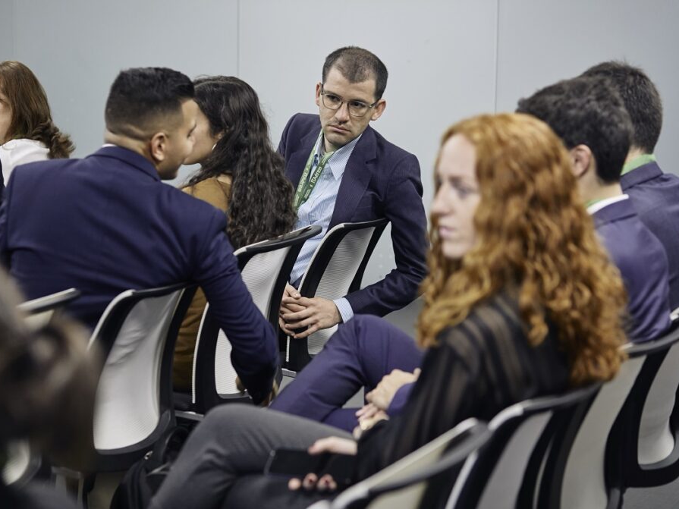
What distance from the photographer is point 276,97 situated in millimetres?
6224

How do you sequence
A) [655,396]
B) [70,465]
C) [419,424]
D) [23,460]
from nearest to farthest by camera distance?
[70,465] → [419,424] → [23,460] → [655,396]

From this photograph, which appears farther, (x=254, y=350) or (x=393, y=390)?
(x=254, y=350)

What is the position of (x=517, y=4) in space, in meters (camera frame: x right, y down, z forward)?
(1.05, -1.48, 5.50)

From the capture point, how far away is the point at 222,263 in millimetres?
2115

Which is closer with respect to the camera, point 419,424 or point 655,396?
point 419,424

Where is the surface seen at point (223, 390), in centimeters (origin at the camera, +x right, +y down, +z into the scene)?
(-31, 36, 250)

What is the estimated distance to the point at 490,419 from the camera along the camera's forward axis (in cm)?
140

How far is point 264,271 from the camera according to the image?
2.45 metres

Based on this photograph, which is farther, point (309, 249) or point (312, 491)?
point (309, 249)

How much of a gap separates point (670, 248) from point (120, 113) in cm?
140

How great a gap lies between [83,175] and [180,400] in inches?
27.7

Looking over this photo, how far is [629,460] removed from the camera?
6.79 ft

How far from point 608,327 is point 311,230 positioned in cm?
122

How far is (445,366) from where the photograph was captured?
4.41 feet

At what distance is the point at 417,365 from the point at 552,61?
3798mm

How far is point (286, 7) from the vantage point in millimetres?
6103

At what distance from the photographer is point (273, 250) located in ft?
7.86

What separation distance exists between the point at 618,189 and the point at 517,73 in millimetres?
3807

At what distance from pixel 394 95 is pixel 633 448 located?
4.09m

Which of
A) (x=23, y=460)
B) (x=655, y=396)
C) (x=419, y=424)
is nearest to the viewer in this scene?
(x=419, y=424)

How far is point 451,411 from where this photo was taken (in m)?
1.35

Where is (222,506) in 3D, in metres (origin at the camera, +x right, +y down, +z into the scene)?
(-0.21, 0.45, 1.68)
